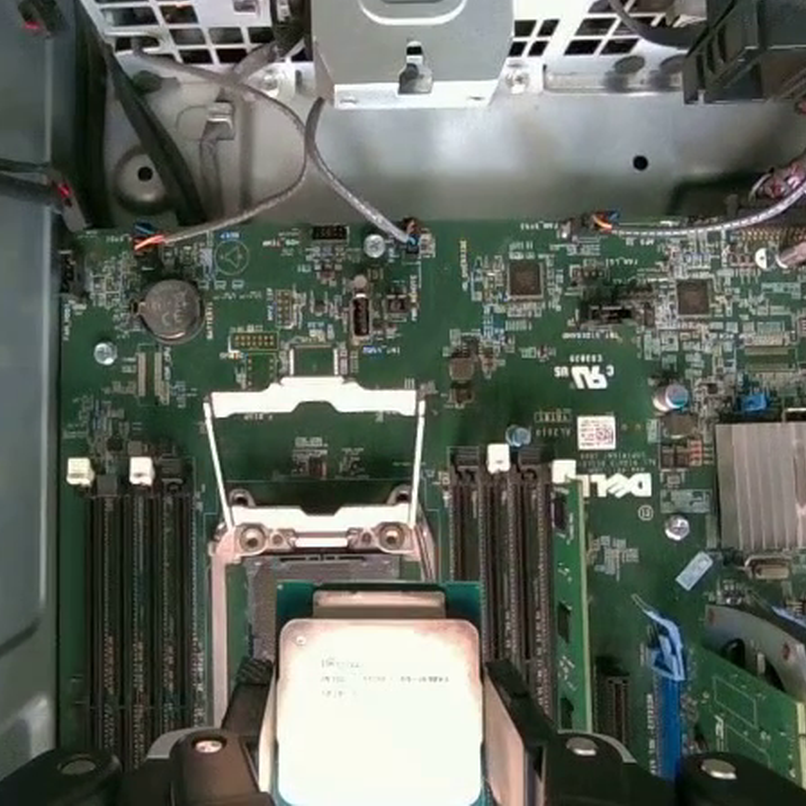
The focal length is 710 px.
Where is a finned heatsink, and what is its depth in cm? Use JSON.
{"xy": [794, 483], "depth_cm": 22.9}
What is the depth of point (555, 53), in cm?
25.6
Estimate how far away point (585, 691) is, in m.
0.207
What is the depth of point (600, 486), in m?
0.243
